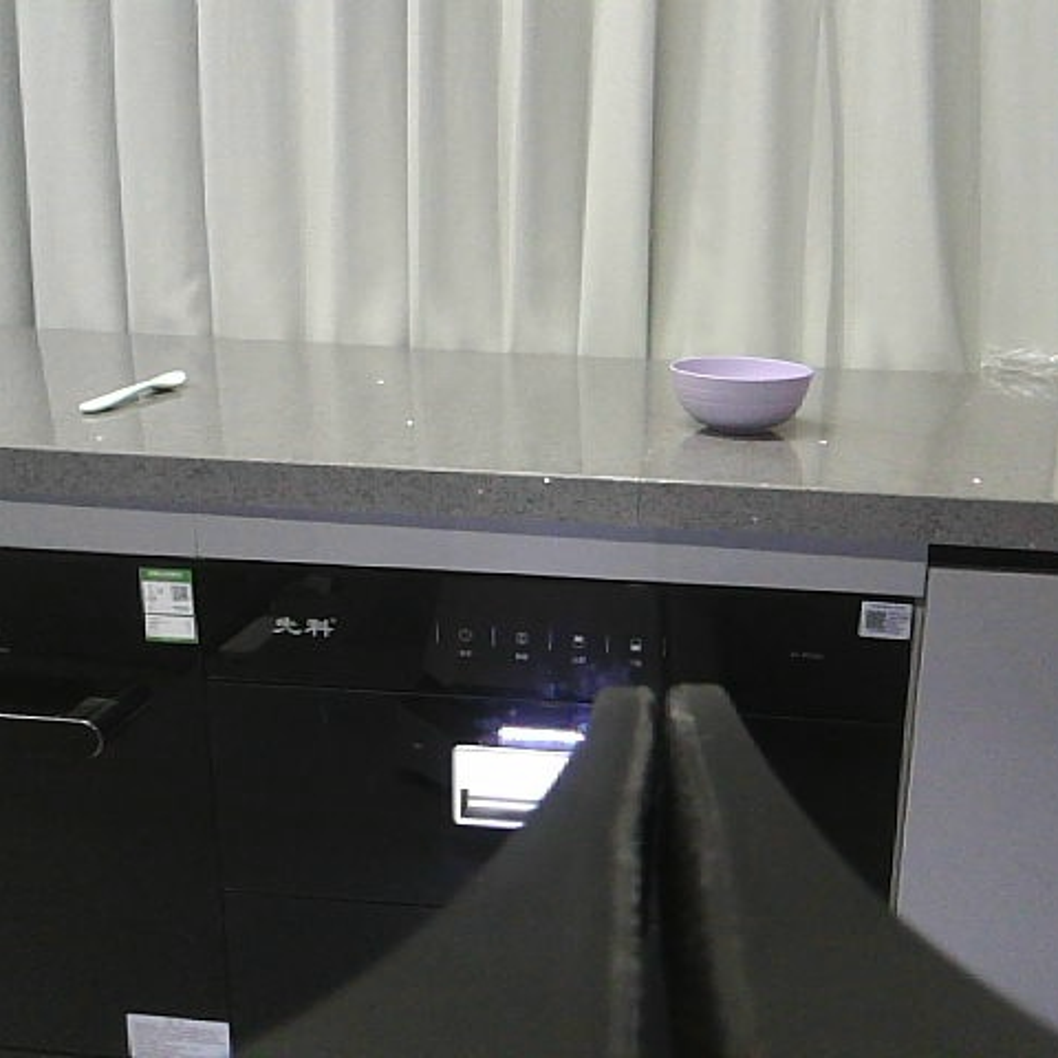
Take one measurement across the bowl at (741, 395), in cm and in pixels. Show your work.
Physical size ≈ 11.3 cm
Endpoints: (677, 395), (803, 395)
Size in pixels = 803 - 677 = 126 px
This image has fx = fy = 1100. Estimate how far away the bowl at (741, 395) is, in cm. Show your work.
Depth = focal length × physical size / size in pixels = 1100 × 11.3 / 126 = 98.7 cm
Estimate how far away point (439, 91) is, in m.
1.390
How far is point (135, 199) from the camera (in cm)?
147.1
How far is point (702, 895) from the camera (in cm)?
8.3
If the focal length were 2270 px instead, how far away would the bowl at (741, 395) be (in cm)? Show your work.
Depth = focal length × physical size / size in pixels = 2270 × 11.3 / 126 = 203.6 cm
